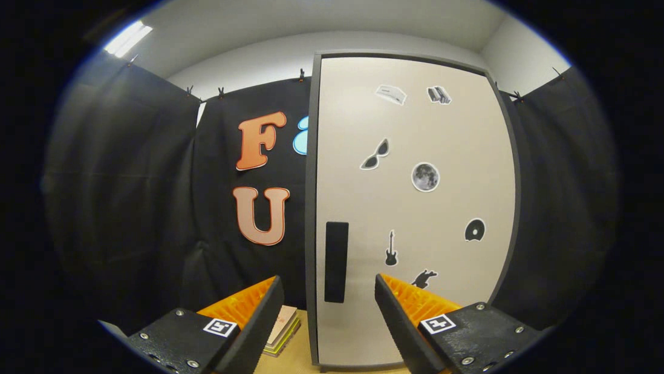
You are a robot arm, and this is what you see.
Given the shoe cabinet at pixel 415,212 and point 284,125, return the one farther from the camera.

Point 284,125.

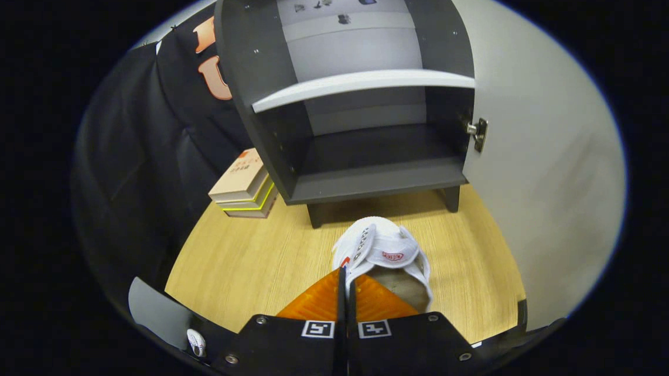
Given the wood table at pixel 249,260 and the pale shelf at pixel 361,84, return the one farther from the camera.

The wood table.

